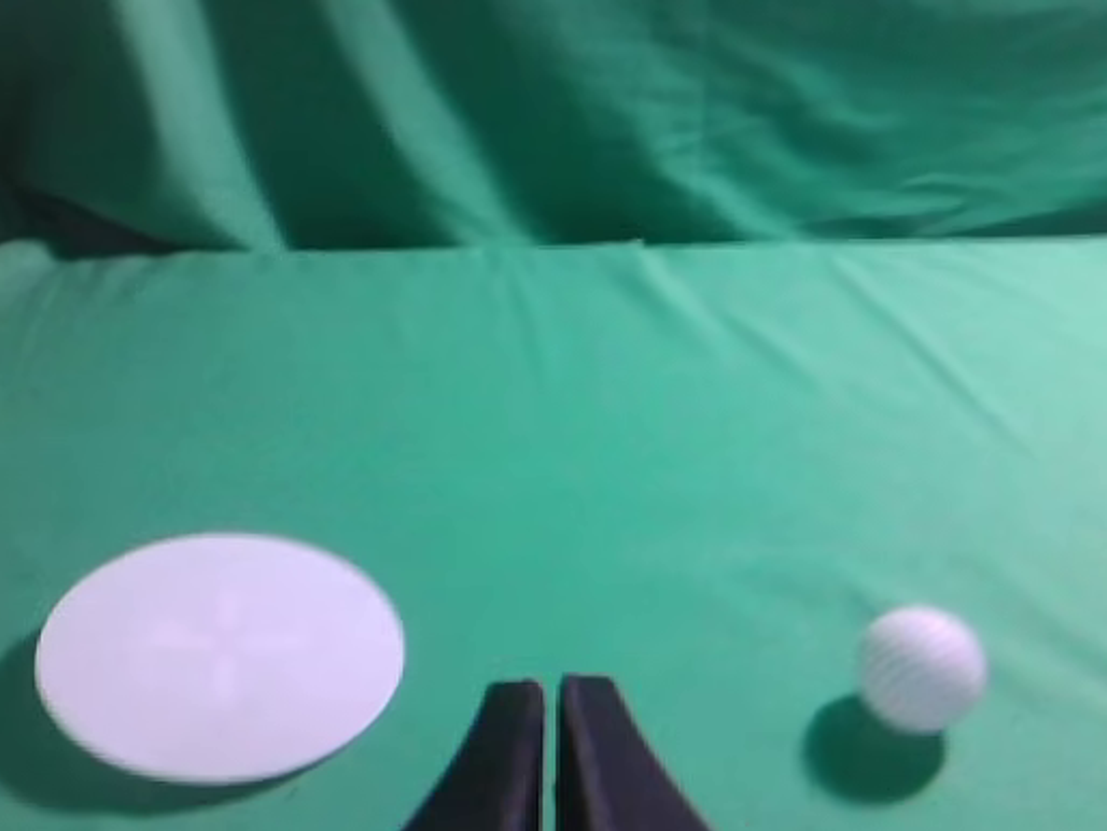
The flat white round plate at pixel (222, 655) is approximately 11.8 centimetres in width.
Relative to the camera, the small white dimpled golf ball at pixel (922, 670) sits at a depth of 33.0 centimetres.
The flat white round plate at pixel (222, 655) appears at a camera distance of 36.1 centimetres.
